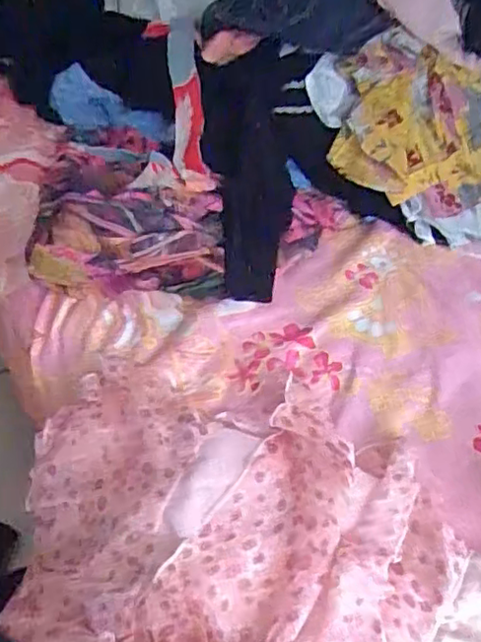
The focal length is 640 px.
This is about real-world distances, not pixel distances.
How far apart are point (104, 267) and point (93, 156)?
254mm

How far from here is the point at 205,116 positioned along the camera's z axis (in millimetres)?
945

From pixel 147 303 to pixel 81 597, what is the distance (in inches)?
12.16

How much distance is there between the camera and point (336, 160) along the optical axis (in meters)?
0.824

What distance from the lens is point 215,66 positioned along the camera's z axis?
986 millimetres

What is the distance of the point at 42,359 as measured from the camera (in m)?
0.712

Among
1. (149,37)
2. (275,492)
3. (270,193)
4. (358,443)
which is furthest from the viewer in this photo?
(149,37)

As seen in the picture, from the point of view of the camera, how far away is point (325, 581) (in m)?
0.447

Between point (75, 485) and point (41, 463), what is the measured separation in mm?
48

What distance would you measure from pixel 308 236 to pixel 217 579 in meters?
0.453

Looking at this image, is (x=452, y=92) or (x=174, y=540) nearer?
(x=174, y=540)

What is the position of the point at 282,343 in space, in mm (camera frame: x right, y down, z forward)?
(44, 24, 667)

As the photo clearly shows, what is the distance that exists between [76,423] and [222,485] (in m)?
0.156

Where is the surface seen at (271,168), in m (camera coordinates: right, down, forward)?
(0.041, -0.201, 0.848)

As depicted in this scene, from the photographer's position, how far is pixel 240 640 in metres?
0.440

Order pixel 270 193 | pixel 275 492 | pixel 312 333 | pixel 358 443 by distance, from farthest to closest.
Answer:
1. pixel 270 193
2. pixel 312 333
3. pixel 358 443
4. pixel 275 492

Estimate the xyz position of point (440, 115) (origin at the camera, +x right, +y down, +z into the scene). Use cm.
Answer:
(26.3, -27.0, 83.7)

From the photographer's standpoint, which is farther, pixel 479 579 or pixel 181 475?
pixel 181 475

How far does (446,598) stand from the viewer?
0.451m

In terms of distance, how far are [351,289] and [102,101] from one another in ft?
1.586

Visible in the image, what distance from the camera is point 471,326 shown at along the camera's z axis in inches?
27.53

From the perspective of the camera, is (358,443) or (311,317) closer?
(358,443)

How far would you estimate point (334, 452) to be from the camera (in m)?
0.524
